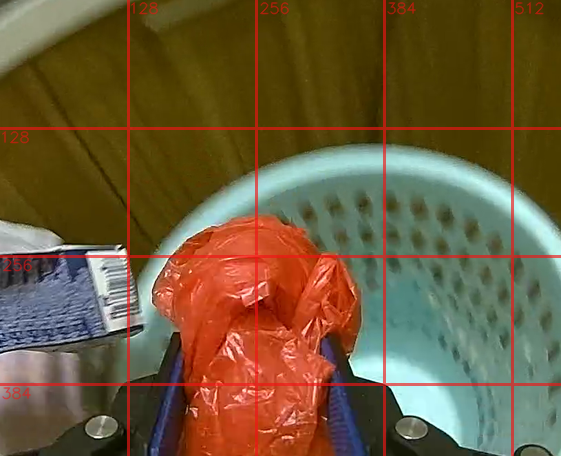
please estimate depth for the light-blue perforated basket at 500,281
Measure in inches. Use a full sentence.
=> Along the camera's viewing axis, the light-blue perforated basket at 500,281 is 10.1 in out.
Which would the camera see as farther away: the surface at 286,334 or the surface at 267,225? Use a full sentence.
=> Of the surface at 286,334 and the surface at 267,225, the one farther from the camera is the surface at 267,225.
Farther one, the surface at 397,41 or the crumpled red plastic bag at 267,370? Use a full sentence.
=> Of the surface at 397,41 and the crumpled red plastic bag at 267,370, the more distant from the viewpoint is the surface at 397,41.
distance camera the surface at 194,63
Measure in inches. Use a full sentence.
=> Relative to the camera, the surface at 194,63 sits at a depth of 18.3 in.
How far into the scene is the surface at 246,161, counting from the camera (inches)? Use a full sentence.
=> The surface at 246,161 appears at a camera distance of 23.0 in.
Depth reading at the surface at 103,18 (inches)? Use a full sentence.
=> From the lens, the surface at 103,18 is about 15.0 in away.
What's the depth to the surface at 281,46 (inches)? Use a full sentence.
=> Measured from the camera, the surface at 281,46 is 19.6 in away.
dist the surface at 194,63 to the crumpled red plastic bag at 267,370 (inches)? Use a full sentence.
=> The real-world distance between the surface at 194,63 and the crumpled red plastic bag at 267,370 is approximately 17.4 in.
